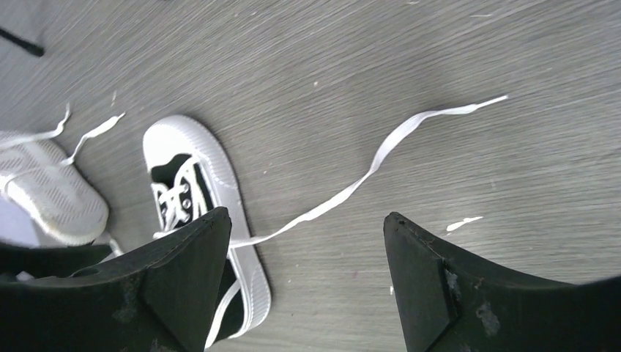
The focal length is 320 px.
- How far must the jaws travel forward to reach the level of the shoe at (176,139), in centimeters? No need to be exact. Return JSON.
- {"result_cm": 15}
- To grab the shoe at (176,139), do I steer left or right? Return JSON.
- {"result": "left"}
